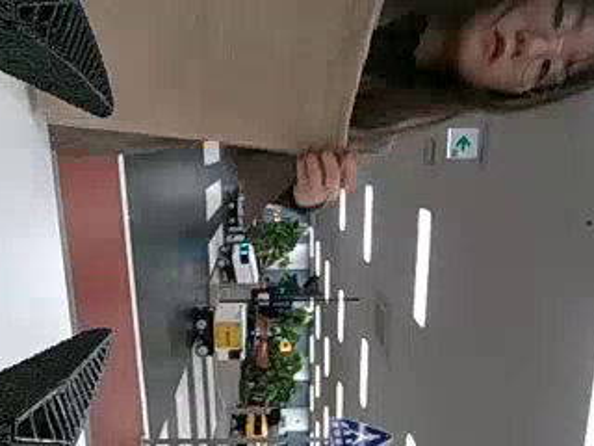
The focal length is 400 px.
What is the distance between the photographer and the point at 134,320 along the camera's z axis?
3.227 metres

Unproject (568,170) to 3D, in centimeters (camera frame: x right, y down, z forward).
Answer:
(145.8, -28.4, 222.4)

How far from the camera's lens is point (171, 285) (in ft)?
14.516

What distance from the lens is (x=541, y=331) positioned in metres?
2.481

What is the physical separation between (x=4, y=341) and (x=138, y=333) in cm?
317.3

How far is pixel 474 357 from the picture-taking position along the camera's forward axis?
3.309 m

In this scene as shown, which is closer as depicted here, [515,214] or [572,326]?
[572,326]

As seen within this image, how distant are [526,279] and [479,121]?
1.248 meters

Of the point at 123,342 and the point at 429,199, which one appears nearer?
the point at 123,342

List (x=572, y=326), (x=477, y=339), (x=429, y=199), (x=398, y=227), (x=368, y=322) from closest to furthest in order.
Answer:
(x=572, y=326), (x=477, y=339), (x=429, y=199), (x=398, y=227), (x=368, y=322)

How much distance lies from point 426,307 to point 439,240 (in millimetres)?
807

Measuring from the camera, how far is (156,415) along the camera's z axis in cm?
381.5

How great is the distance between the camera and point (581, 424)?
216.8 cm

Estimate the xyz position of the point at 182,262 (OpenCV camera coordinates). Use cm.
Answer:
(-143.5, 50.1, 497.4)

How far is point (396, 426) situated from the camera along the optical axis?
5.404 meters

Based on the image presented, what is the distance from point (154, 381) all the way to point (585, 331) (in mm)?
3393

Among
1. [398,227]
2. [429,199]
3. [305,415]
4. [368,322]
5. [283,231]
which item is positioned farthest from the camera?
[305,415]

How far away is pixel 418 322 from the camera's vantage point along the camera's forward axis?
4.495 meters

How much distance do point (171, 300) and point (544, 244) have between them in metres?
3.554

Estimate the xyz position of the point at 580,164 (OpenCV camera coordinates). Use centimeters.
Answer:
(146.2, -30.3, 214.5)

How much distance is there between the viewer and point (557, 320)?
2.336 meters

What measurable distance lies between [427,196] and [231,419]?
6720 millimetres

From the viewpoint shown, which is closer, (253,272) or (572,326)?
(572,326)
